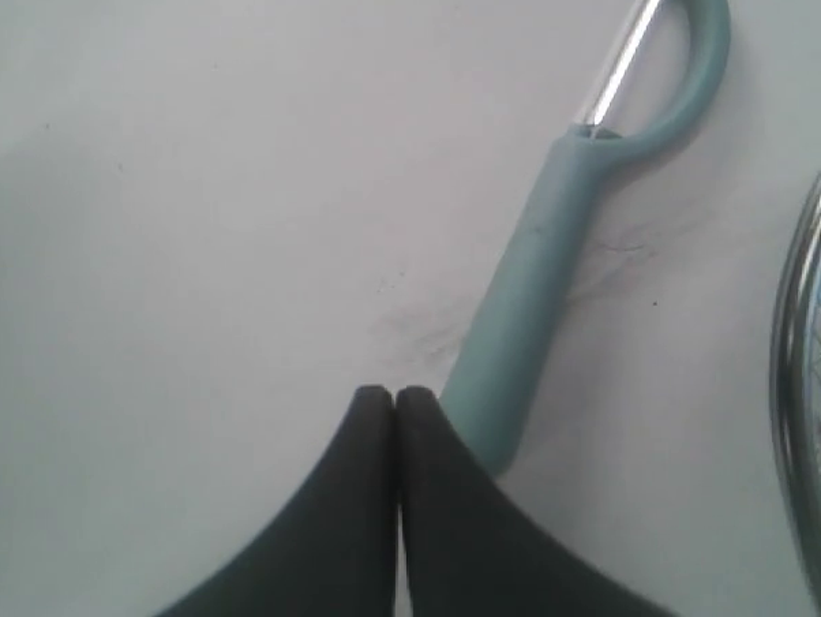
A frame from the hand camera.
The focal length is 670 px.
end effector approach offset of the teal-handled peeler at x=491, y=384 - 5.1 centimetres
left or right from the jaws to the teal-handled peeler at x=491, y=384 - right
